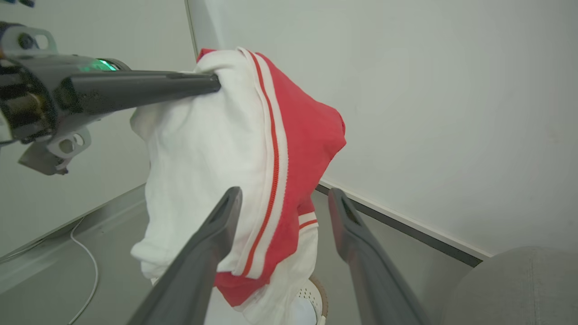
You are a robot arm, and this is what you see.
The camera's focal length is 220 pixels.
The surface at (197,117) sits 13.0 centimetres from the camera.
Looking at the surface at (81,243) and the surface at (215,126), what sits nearer the lens is the surface at (215,126).
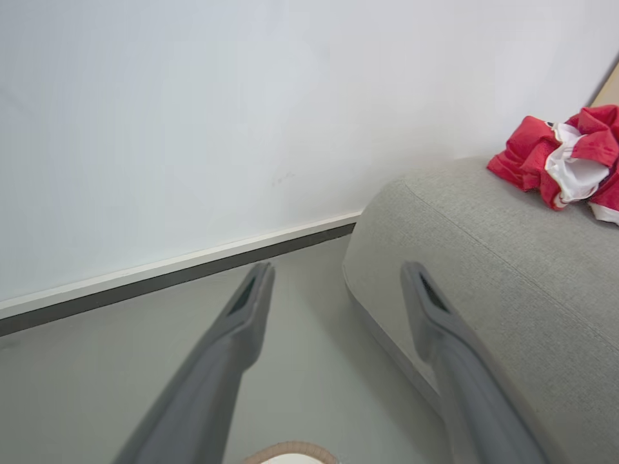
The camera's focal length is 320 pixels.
The seat at (530,302) sits 33.3 centimetres from the camera.
Looking at the clothing at (581,165) and the surface at (592,399), what sits nearer the lens is the surface at (592,399).
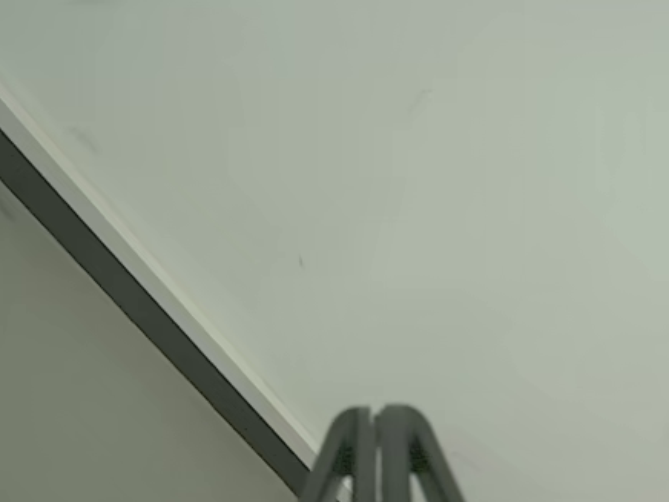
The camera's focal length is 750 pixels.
The surface at (441,358) sits 76.2 centimetres from the camera.
Looking at the surface at (401,172) and the surface at (659,14), what sits nearer the lens is the surface at (659,14).
